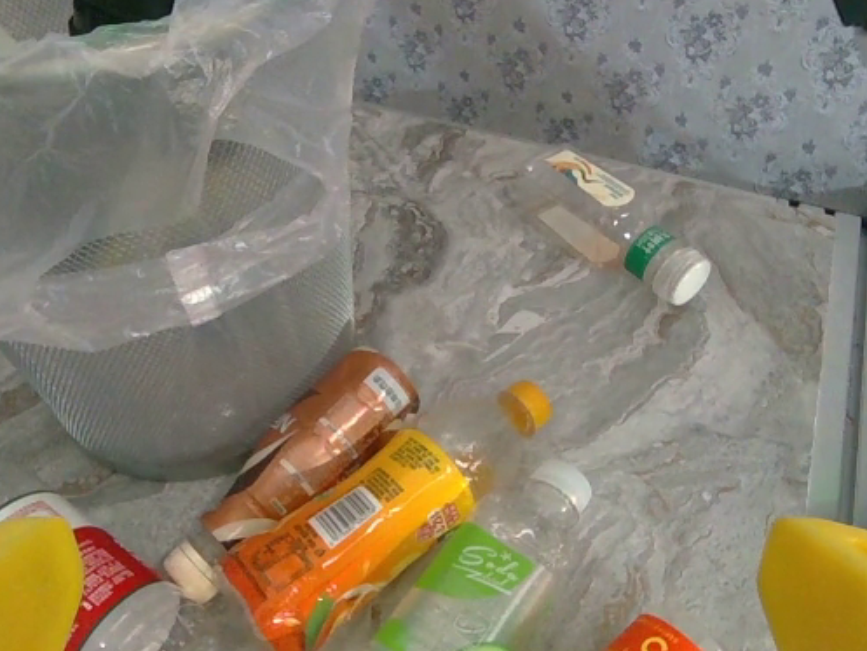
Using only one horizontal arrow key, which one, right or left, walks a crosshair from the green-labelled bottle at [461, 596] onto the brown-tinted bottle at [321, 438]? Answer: Left
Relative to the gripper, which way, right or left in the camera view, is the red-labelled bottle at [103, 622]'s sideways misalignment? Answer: Left
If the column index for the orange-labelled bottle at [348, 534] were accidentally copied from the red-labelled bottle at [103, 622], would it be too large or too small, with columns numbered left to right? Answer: Too small
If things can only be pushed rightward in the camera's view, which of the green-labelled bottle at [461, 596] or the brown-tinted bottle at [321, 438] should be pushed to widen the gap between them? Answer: The green-labelled bottle
